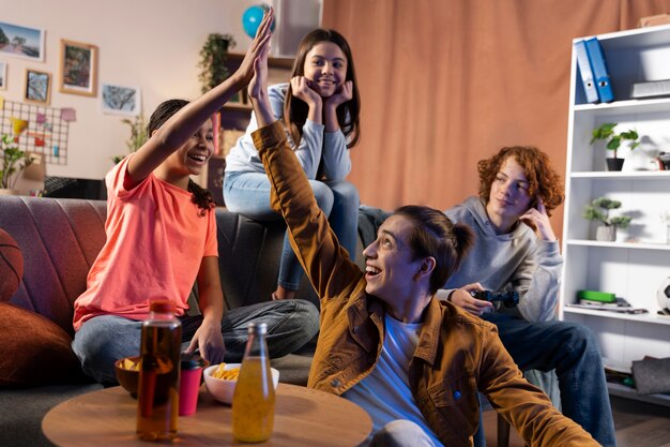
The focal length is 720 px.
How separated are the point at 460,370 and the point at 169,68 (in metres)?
4.60

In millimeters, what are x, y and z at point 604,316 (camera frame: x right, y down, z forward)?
(1575, 545, 4227)

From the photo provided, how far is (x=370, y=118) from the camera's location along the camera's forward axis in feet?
17.4

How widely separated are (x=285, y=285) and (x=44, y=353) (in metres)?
0.90

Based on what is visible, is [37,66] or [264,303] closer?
[264,303]

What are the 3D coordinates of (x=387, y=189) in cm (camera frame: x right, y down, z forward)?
(38, -25, 523)

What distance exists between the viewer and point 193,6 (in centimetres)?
570

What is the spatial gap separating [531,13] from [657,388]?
2.33 m

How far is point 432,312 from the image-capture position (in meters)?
1.64

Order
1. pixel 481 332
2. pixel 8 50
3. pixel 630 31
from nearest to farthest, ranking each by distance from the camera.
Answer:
1. pixel 481 332
2. pixel 630 31
3. pixel 8 50

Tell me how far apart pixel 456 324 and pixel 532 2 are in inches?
133

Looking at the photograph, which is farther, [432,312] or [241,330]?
[241,330]

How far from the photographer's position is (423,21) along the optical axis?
5.06m

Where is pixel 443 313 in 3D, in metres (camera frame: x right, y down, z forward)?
(0.25, 0.21, 1.67)

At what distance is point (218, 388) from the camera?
1.27 m

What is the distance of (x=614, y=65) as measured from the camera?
4.18m

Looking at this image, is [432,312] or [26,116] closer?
[432,312]

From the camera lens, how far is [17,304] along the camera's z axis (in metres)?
2.06

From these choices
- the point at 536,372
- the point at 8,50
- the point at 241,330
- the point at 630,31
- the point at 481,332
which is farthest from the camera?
the point at 8,50

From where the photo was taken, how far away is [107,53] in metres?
5.31

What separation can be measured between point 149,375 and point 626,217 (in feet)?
11.8

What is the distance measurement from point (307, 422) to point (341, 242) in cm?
138

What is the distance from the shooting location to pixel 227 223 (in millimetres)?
2701
